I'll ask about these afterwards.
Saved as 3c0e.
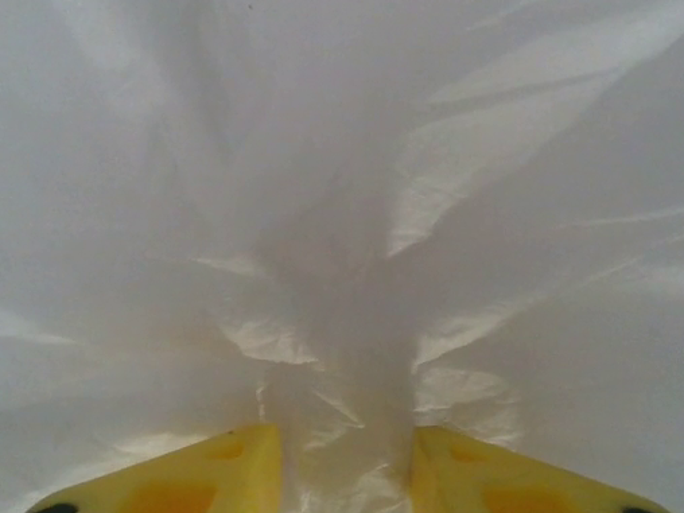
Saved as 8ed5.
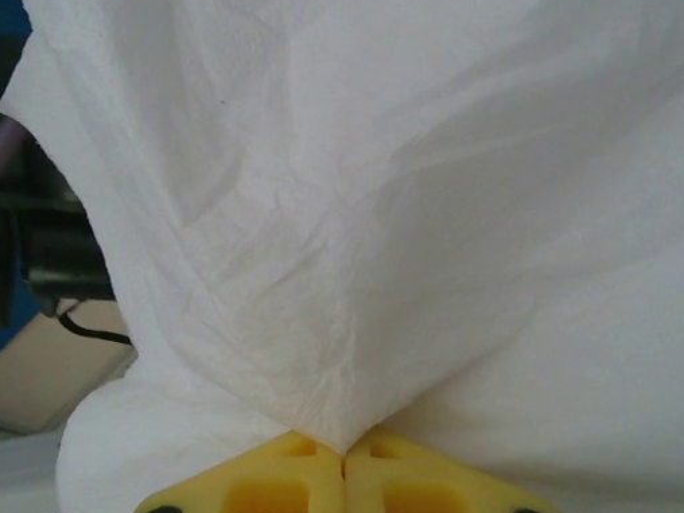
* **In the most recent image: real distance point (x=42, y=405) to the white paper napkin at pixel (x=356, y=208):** 75.0 centimetres.
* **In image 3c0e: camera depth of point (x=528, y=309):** 9.2 centimetres.
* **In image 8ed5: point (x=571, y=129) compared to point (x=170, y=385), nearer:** Point (x=571, y=129).
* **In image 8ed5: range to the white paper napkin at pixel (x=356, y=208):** 8.2 centimetres.
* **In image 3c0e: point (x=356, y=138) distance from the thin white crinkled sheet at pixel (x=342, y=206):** 1.2 centimetres.
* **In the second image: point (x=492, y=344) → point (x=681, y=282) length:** 3.3 centimetres.
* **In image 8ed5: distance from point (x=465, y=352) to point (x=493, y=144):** 3.5 centimetres.
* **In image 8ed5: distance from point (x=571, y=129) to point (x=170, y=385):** 8.5 centimetres.
